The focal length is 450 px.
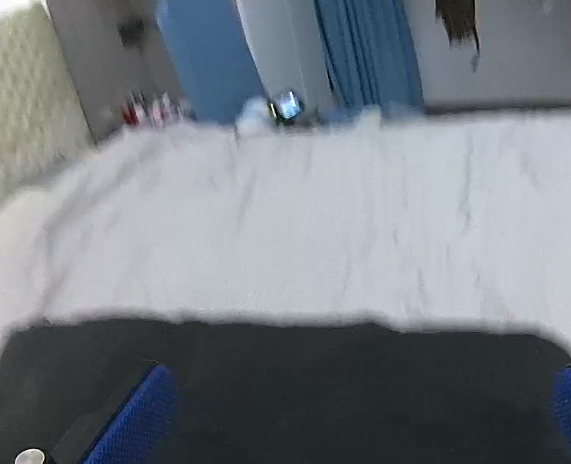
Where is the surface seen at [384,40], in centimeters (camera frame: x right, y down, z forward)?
(44.5, -91.0, 195.4)

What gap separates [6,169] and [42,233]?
0.465 meters

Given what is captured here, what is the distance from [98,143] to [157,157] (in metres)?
0.530

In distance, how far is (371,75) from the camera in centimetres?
206.0

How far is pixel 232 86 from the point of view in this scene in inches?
49.97

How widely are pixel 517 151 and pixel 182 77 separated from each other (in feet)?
2.785

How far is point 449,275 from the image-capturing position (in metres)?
0.471

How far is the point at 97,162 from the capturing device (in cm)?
89.3

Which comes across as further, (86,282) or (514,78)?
(514,78)

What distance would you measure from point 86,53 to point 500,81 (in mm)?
1855

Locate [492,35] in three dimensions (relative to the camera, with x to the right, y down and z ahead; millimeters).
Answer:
(960, -954, 1843)

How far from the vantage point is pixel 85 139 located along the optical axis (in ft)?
4.179

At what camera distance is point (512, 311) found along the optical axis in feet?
1.300

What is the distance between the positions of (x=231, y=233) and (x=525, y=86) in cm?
192.7

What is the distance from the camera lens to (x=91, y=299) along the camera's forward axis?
62.1 centimetres

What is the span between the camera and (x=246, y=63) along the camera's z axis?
4.402 feet

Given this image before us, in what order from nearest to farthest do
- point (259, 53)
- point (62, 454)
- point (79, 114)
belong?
point (62, 454) < point (79, 114) < point (259, 53)

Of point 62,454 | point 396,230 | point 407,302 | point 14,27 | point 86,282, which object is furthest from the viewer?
point 14,27

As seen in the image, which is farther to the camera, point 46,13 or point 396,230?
point 46,13

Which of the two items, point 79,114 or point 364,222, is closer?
point 364,222

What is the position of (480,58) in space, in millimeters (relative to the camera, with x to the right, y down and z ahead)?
(923, -858, 1931)

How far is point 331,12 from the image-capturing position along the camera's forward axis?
1929 millimetres

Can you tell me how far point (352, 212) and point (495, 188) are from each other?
0.668ft
